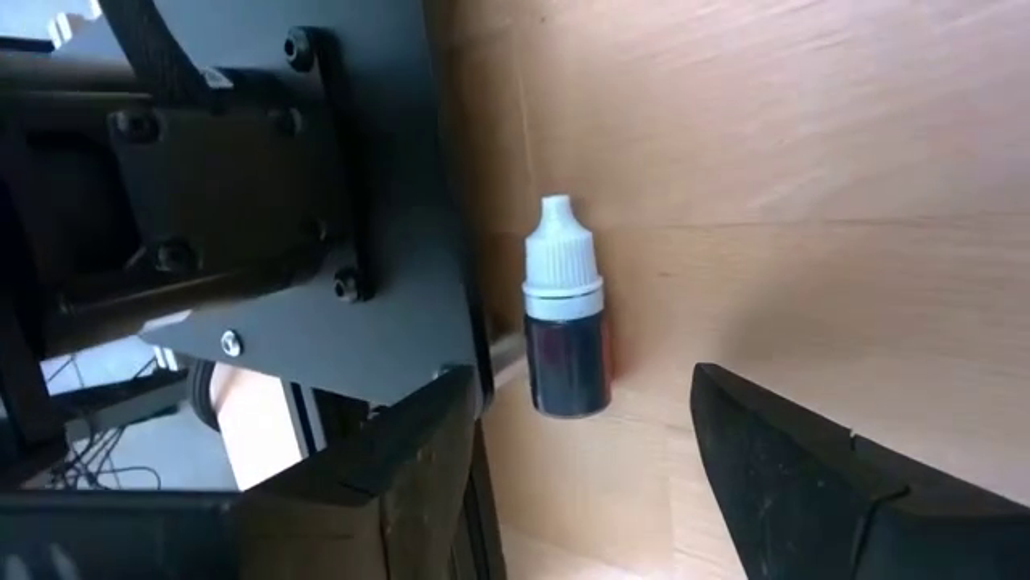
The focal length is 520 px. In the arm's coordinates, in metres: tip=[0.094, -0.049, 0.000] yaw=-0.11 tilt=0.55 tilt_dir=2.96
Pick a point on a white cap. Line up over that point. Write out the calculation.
White cap: at (560, 260)
Where the gripper would land: (582, 373)
Error right in the picture ≈ -0.007 m
Error up in the picture ≈ 0.024 m
Picture right, in the arm's axes = (cos(yaw), sin(yaw)) = (cos(-0.11), sin(-0.11)) = (0.994, -0.110)
Picture up, in the arm's axes = (-sin(yaw), cos(yaw)) = (0.110, 0.994)
Move = error right * picture right + error up * picture up = -0.007 * (0.994, -0.110) + 0.024 * (0.110, 0.994) = (-0.004, 0.025) m
Goal = tip + move = (0.094, -0.049) + (-0.004, 0.025) = (0.090, -0.024) m
Distance to move = sqrt((-0.004)^2 + 0.025^2) = 0.025 m
Lined up already (within 0.02 m)? 0.025 >= 0.02, so no
